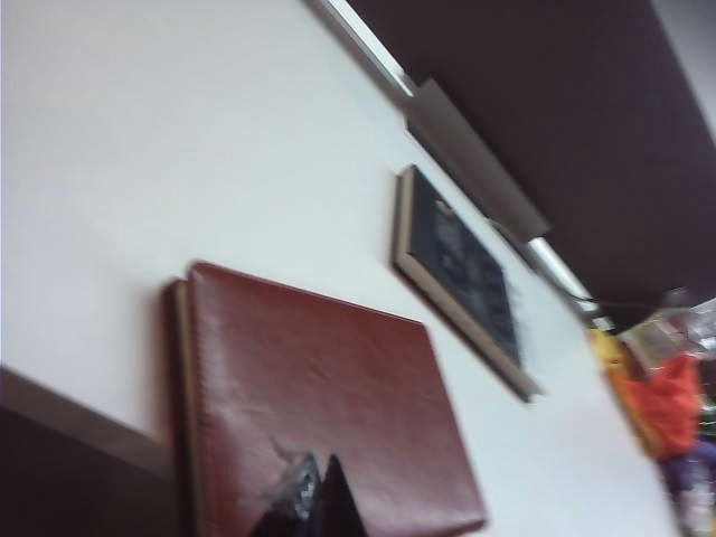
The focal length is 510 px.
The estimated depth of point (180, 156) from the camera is 30.3 cm.
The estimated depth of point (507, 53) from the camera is 74.3 cm.
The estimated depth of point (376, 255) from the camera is 44.3 cm.
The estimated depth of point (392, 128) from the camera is 65.8 cm.
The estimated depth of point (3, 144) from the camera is 21.7 cm.
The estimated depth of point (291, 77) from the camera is 48.7 cm.
